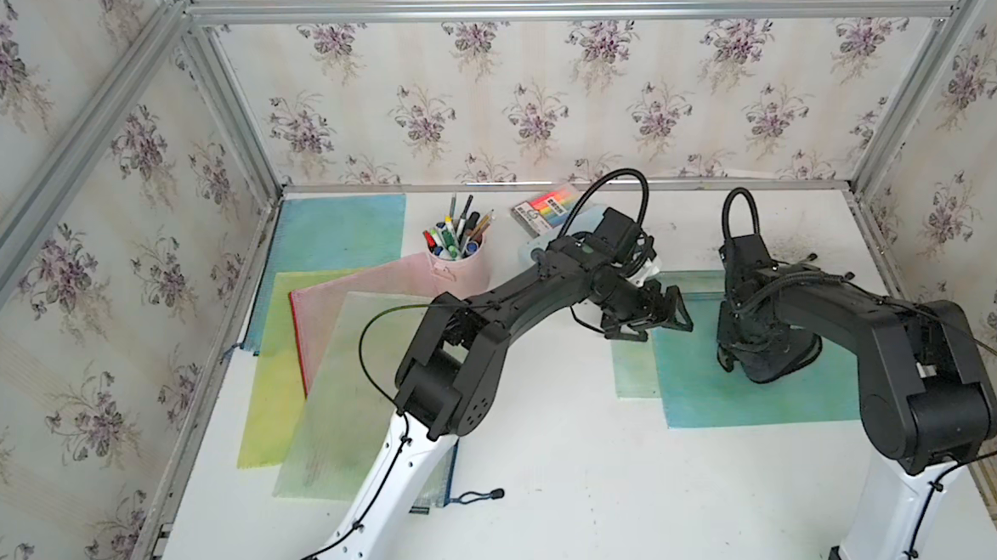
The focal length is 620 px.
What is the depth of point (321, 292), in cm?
106.2
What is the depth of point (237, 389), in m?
0.96
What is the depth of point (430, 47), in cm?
106.3
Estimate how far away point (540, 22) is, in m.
1.03
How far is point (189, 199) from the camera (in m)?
1.02
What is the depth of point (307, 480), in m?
0.85
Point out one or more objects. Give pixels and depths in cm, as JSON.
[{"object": "yellow mesh document bag", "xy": [276, 399], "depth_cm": 94.1}, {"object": "blue mesh document bag", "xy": [310, 234], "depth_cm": 116.0}]
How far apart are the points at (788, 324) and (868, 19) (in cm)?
61.5
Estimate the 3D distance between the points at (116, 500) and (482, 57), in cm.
84.8
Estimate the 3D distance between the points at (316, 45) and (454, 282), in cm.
46.2
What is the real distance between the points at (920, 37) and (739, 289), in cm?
59.7
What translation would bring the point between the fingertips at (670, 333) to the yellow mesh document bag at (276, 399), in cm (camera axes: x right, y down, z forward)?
-60.4, 9.5, -3.9
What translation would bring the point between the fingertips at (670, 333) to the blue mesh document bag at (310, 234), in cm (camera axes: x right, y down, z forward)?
-63.7, -15.9, 18.1
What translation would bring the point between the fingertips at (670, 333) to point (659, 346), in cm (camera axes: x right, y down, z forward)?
-1.1, 2.5, 3.0
